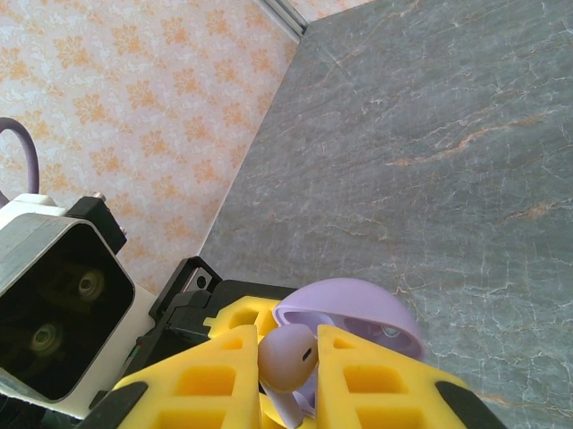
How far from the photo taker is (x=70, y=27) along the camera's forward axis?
0.584 m

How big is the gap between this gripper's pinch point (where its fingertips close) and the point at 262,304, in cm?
4.1

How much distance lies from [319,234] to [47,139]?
1.631 ft

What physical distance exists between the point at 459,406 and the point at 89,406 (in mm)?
128

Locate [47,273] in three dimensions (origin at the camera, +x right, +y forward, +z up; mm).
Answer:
(-66, 94, -17)

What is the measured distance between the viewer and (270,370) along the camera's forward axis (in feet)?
0.268

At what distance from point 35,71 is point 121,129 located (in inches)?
6.02

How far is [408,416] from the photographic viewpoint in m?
0.057

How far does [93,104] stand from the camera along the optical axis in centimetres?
62.7

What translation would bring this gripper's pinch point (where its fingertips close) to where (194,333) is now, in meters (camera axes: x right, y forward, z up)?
(-0.036, 0.037, -0.011)

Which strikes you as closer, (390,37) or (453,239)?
(453,239)

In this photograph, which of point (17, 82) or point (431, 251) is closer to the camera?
point (431, 251)

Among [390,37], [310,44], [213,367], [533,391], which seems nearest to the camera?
[213,367]

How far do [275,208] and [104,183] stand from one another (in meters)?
0.341

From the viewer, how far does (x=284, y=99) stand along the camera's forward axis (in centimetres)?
71.8

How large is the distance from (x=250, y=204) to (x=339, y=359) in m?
0.594

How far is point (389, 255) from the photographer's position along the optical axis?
1.335ft

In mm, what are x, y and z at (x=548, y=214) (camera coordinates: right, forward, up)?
(230, 308, -3)

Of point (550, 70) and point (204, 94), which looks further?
point (204, 94)

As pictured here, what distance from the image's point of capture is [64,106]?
1.979 feet

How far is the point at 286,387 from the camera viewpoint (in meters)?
0.083

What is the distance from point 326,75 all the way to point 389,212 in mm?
335

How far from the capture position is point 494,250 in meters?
0.328

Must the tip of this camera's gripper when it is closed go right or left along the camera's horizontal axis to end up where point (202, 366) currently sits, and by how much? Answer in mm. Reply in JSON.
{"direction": "left", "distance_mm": 18}

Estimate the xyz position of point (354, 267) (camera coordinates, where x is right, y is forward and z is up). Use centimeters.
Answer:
(7.9, 43.4, -7.0)

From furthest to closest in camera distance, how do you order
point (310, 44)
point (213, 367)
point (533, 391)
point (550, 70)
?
point (310, 44), point (550, 70), point (533, 391), point (213, 367)

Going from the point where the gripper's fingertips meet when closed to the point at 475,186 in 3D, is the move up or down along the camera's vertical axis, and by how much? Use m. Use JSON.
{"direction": "up", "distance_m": 0.062}
